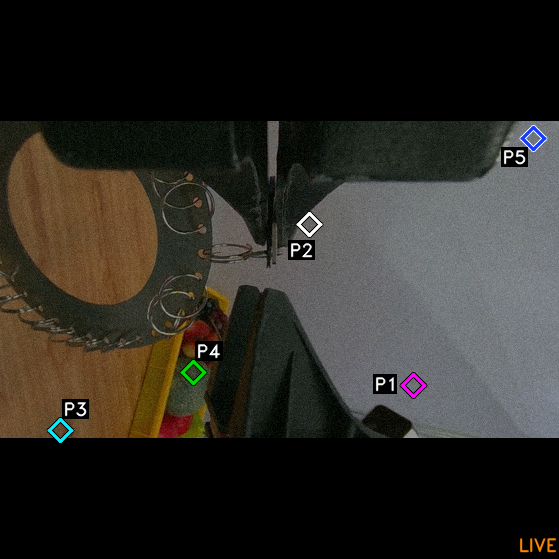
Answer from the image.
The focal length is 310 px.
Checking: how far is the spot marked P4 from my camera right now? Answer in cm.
61.2 centimetres
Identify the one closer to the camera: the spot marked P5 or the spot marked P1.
The spot marked P5
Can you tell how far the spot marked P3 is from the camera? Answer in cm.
42.1 centimetres
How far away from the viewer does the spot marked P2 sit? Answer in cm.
74.7 centimetres
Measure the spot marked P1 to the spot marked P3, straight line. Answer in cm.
77.3 centimetres
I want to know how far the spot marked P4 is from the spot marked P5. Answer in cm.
81.5 centimetres
